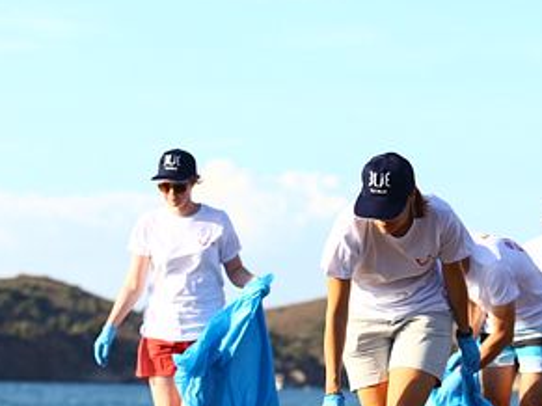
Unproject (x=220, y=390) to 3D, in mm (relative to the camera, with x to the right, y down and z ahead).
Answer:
(-254, 948, 9730)

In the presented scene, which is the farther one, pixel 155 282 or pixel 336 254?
pixel 155 282

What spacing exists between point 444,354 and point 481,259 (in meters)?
0.58

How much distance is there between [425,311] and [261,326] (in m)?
2.36

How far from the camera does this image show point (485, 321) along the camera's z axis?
9.75m

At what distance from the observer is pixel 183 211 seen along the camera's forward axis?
10.0 meters

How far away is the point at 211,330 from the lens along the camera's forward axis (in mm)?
9753

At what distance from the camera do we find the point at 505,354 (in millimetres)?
10259

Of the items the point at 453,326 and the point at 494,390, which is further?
the point at 494,390

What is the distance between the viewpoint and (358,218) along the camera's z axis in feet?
24.2

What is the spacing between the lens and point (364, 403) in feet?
25.3

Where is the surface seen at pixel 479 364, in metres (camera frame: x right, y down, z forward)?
(0.92, 0.71, 8.38)

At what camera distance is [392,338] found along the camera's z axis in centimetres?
764

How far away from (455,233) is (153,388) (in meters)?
3.03

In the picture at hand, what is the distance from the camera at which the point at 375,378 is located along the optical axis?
763cm

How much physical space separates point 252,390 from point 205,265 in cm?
70

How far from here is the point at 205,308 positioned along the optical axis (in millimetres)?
9953

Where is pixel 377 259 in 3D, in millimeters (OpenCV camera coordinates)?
(418, 224, 7546)

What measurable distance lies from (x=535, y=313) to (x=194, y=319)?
6.31ft

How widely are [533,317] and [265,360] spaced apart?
160 cm

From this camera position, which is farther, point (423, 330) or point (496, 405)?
point (496, 405)
